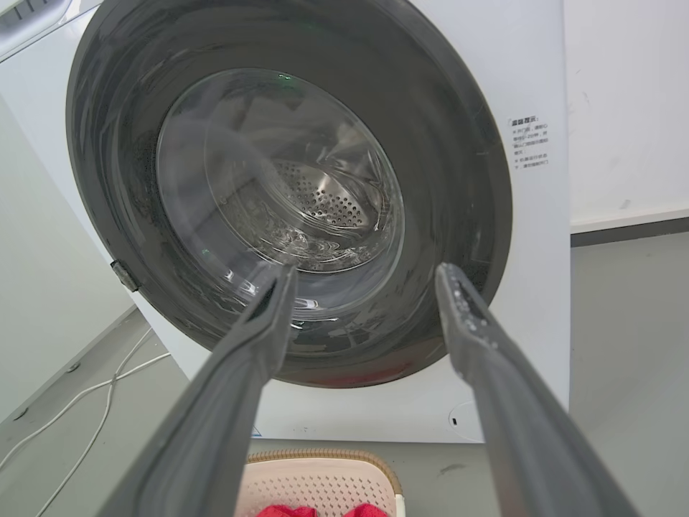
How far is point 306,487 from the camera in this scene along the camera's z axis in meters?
0.551

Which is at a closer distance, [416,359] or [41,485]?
[416,359]

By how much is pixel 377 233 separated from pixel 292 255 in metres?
0.136

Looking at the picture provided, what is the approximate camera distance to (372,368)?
17.85 inches

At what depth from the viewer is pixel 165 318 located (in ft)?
1.732

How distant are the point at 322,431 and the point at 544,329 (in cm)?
43.7

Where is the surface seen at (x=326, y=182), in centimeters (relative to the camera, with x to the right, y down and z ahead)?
(-2.2, -9.3, 43.1)

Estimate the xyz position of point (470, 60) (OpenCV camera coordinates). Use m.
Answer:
(0.106, -0.167, 0.292)

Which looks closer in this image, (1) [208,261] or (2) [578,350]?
(1) [208,261]

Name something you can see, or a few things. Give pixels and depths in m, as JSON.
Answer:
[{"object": "basket", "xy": [326, 480], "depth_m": 0.538}, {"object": "washer", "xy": [534, 287], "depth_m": 0.390}]

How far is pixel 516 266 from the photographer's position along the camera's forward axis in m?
0.378

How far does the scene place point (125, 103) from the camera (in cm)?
37.1

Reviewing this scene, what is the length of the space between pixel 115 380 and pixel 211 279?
0.920 meters

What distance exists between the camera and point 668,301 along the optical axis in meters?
0.711

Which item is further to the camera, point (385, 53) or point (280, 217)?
point (280, 217)

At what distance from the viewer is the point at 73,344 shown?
1.187 meters

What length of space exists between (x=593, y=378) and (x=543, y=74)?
0.586 meters

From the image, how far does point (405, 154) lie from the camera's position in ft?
1.034
